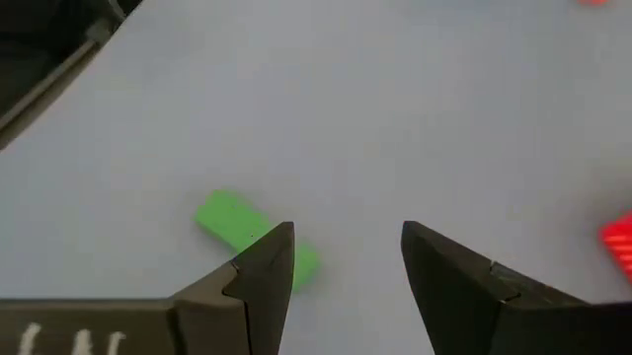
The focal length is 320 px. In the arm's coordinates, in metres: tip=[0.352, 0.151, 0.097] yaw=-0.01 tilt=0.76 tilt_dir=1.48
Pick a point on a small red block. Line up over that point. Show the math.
Small red block: pixel (610, 233)
Going straight down, the gripper lands at: (321, 270)
Offset right in the image ~ 0.198 m
Offset up in the image ~ 0.025 m
Image right, in the arm's axes = (cos(yaw), sin(yaw)) = (cos(-0.01), sin(-0.01)) = (1.000, -0.010)
Image up, in the arm's axes = (-sin(yaw), cos(yaw)) = (0.010, 1.000)
Move = offset right * image right + offset up * image up = 0.198 * (1.000, -0.010) + 0.025 * (0.010, 1.000) = (0.198, 0.023) m
Goal = tip + move = (0.352, 0.151) + (0.198, 0.023) = (0.550, 0.174) m
Length of the move = sqrt(0.198**2 + 0.023**2) = 0.199 m
Lined up before the move (within 0.02 m)? 0.199 >= 0.02, so no
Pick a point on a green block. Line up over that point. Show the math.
Green block: pixel (227, 216)
Going straight down, the gripper lands at: (321, 270)
Offset right in the image ~ -0.058 m
Offset up in the image ~ 0.028 m
Image right, in the arm's axes = (cos(yaw), sin(yaw)) = (cos(-0.01), sin(-0.01)) = (1.000, -0.010)
Image up, in the arm's axes = (-sin(yaw), cos(yaw)) = (0.010, 1.000)
Move = offset right * image right + offset up * image up = -0.058 * (1.000, -0.010) + 0.028 * (0.010, 1.000) = (-0.058, 0.029) m
Goal = tip + move = (0.352, 0.151) + (-0.058, 0.029) = (0.294, 0.180) m
Length of the move = sqrt((-0.058)**2 + 0.029**2) = 0.065 m
Lined up before the move (within 0.02 m)? 0.065 >= 0.02, so no
